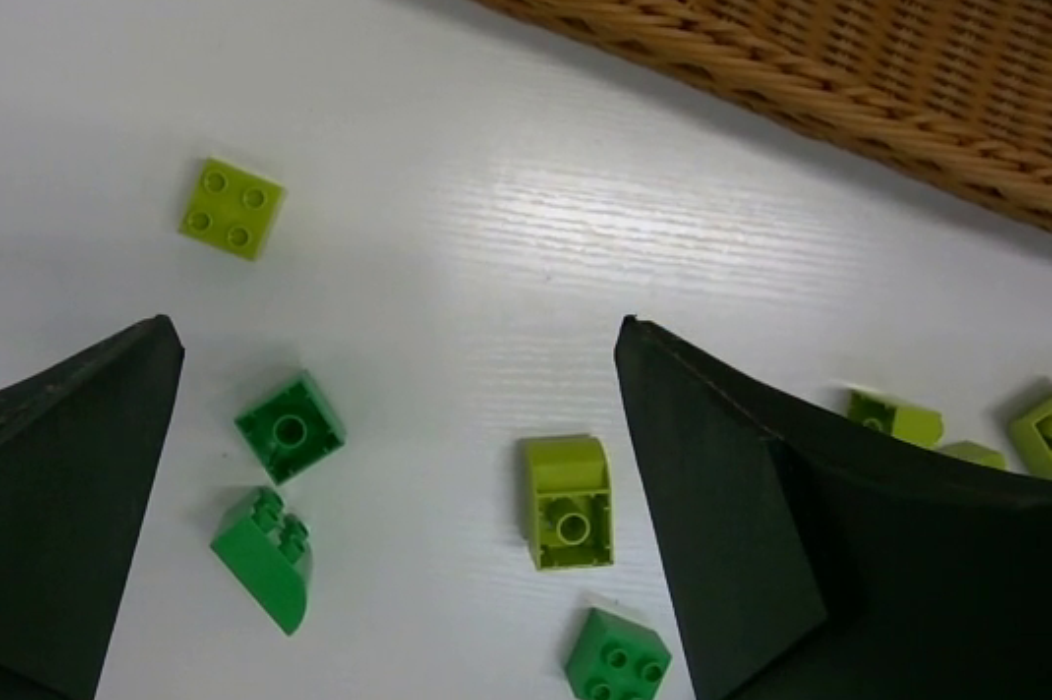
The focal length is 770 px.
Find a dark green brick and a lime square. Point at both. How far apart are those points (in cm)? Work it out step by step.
Dark green brick: at (290, 427), depth: about 30.2 cm
Lime square: at (231, 207), depth: about 29.7 cm
Offset across the image: about 8.9 cm
Depth offset = 30.2 - 29.7 = 0.5 cm
Straight-line distance = sqrt(offset across the image^2 + depth offset^2) = sqrt(8.9^2 + 0.5^2) = 8.9 cm
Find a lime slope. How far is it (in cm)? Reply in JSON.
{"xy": [567, 502], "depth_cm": 31.1}
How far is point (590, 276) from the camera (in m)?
0.324
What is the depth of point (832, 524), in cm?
7.3
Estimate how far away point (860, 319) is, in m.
0.333
